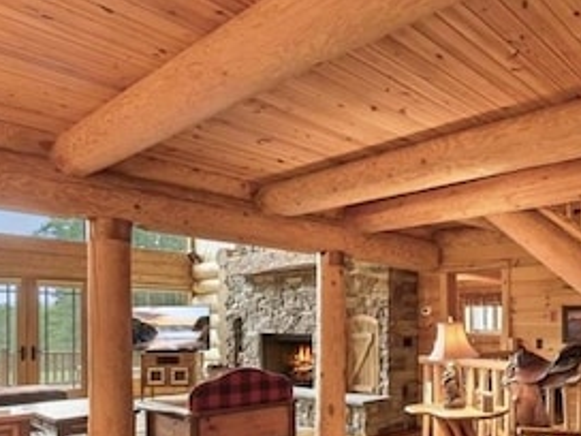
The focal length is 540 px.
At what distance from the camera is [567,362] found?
10.9ft

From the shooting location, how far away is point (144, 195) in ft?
14.3

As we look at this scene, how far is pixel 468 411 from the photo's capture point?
378 cm

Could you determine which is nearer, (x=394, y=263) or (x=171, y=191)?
(x=171, y=191)

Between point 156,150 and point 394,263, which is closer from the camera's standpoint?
point 156,150

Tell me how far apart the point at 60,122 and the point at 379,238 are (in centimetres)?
317

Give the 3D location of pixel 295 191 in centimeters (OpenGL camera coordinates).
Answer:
(10, 19, -453)

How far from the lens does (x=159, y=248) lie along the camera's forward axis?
38.0 feet

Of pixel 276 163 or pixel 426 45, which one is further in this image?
pixel 276 163

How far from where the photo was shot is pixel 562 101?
276 centimetres

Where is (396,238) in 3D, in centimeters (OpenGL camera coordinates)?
(122, -23, -604)

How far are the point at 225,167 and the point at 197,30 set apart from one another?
1.94m

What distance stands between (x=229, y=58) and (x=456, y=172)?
164 centimetres

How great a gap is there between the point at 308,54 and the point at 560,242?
283cm

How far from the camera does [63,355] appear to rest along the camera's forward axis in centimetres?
1031

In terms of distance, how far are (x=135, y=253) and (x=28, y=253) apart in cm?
163

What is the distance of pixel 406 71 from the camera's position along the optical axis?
8.62ft

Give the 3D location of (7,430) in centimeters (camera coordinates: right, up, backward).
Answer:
(-203, -163, -454)

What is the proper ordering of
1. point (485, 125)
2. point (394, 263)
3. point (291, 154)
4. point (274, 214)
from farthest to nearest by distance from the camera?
1. point (394, 263)
2. point (274, 214)
3. point (291, 154)
4. point (485, 125)

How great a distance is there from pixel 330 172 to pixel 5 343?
761cm

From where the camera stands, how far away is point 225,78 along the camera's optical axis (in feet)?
7.75

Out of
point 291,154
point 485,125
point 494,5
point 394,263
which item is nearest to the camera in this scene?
point 494,5

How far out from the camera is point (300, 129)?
3496 millimetres
